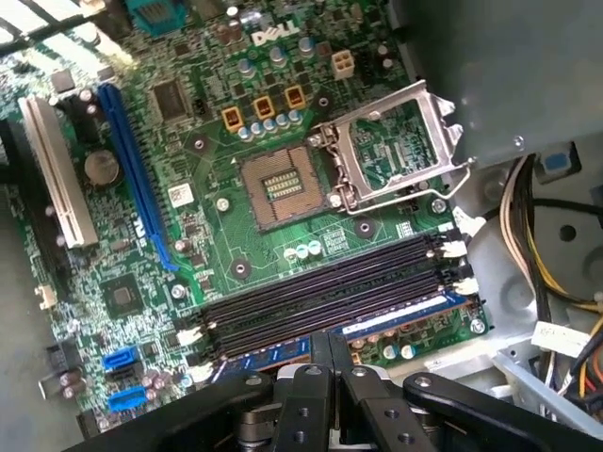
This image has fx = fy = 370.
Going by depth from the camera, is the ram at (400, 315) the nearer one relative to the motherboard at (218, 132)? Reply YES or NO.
YES
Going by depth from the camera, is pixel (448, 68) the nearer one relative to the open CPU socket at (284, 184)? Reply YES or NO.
YES
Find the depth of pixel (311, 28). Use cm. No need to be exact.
about 21 cm
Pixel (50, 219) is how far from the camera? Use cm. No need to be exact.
about 21 cm
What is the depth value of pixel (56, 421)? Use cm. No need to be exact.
about 21 cm
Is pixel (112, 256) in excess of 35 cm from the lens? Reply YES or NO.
NO
